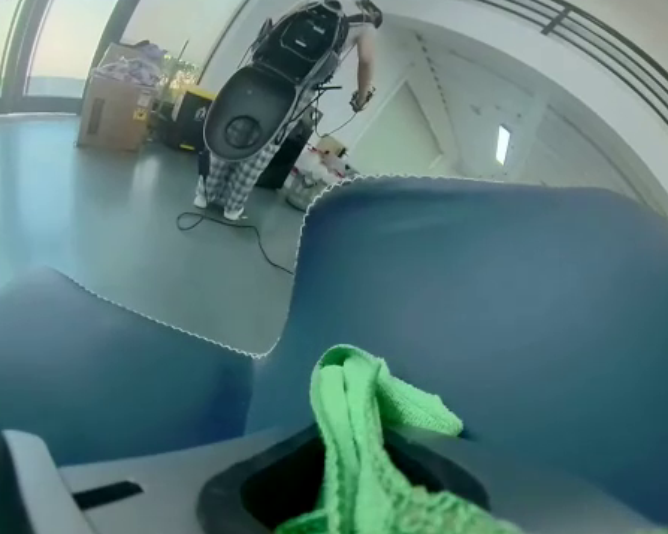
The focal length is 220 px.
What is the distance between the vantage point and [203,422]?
0.644 feet

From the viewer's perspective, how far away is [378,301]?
16.0 cm

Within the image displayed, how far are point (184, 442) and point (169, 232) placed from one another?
3.697ft

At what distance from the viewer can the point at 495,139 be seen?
3.30 meters

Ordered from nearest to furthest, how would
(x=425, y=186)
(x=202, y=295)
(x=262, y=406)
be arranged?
1. (x=425, y=186)
2. (x=262, y=406)
3. (x=202, y=295)

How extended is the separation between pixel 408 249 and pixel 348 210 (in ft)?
0.21

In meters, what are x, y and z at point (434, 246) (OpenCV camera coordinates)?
(0.069, -0.016, 0.149)

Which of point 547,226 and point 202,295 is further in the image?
point 202,295

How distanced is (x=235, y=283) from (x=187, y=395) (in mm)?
847

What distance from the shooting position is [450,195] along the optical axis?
156 millimetres

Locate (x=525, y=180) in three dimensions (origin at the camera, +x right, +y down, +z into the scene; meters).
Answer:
(3.555, -1.805, 3.473)

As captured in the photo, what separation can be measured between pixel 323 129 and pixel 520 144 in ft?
9.64

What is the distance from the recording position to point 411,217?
165 millimetres

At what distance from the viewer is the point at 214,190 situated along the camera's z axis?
4.311 feet

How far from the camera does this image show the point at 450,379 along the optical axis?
0.11 metres

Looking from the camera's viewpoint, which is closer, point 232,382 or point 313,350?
point 313,350

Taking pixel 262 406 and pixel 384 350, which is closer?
pixel 384 350

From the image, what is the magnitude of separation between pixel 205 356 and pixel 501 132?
3.76 meters

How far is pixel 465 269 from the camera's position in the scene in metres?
0.13

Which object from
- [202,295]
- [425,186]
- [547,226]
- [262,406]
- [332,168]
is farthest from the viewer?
[332,168]

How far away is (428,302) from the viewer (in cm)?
13.8

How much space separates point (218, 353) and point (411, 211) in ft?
0.92

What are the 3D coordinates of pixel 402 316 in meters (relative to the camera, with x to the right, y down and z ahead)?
(0.046, 0.032, 0.144)
